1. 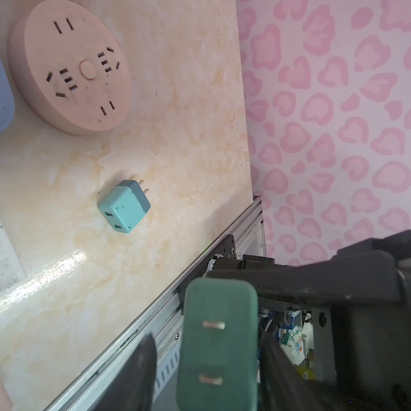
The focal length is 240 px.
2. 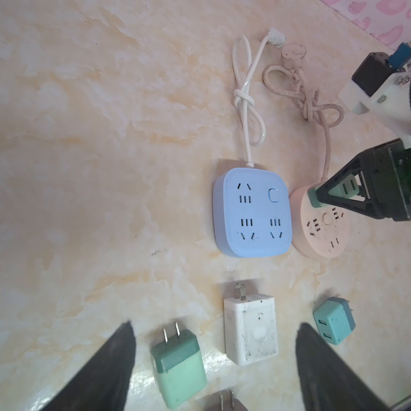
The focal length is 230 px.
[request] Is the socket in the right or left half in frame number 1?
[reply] left
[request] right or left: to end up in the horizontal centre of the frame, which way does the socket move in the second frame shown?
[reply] left
